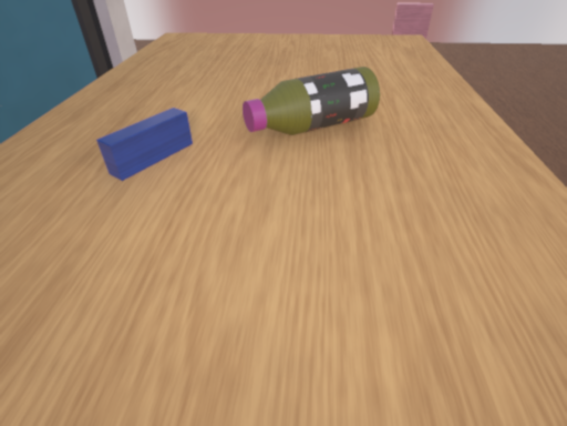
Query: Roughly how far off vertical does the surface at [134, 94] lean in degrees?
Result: 90
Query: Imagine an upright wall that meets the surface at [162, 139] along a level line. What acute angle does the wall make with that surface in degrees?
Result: 0
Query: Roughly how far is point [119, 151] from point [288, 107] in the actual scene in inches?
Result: 6.1
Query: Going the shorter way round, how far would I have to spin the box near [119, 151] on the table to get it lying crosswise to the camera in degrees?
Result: 54
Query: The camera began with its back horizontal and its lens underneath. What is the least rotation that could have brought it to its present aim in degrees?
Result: 51
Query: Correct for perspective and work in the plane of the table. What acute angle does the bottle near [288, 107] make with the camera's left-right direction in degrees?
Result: 27
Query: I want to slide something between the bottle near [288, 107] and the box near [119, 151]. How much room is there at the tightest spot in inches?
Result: 2.1
